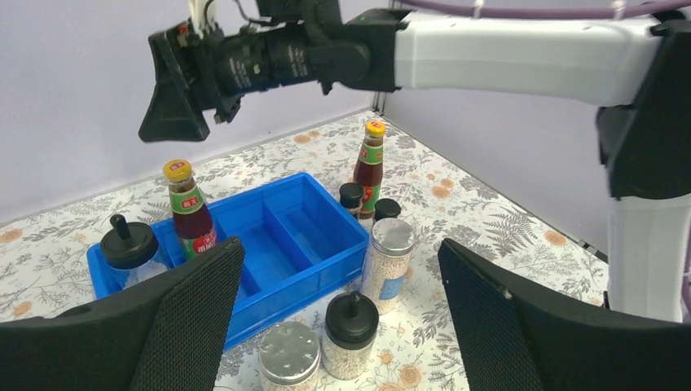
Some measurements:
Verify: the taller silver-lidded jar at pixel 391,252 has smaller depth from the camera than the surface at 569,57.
no
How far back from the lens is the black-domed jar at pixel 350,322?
Somewhere near 39.5 centimetres.
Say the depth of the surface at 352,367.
It's roughly 43.3 centimetres from the lens.
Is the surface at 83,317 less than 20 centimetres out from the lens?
yes
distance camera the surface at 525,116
74.7 centimetres.
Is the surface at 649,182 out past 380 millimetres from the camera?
no
